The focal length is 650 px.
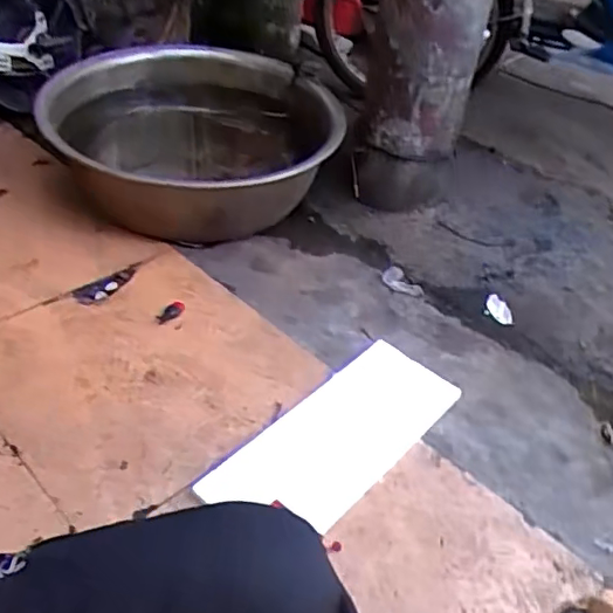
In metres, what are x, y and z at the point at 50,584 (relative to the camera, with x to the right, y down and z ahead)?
(-0.160, 0.174, 0.408)

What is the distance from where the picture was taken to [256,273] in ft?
4.512

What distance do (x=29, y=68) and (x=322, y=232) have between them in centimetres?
88.0

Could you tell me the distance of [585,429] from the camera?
3.744 feet

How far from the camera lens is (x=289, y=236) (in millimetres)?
1556

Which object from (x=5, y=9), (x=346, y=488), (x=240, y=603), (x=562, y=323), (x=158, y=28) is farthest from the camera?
(x=158, y=28)

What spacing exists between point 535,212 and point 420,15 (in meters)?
0.580

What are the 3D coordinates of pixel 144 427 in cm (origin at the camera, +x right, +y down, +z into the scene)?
(-25.4, 18.9, 102.1)

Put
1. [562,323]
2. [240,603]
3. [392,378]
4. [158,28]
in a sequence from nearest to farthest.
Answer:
[240,603] → [392,378] → [562,323] → [158,28]

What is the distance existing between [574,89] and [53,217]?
5.915 feet

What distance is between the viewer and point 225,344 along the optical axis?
3.875ft

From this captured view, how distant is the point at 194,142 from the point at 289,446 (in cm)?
104.0

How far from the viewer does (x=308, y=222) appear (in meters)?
1.610

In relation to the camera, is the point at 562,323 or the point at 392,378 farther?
the point at 562,323

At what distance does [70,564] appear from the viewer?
41.9 cm

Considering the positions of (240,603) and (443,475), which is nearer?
(240,603)

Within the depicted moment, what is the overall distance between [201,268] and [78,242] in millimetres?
273

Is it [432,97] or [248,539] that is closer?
[248,539]

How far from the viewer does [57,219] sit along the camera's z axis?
1448 millimetres

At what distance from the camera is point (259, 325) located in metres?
1.234

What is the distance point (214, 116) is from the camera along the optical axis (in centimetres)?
175.6

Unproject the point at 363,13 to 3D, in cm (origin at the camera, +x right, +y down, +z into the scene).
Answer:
(19.6, -101.2, 225.4)

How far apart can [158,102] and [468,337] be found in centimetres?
106.5
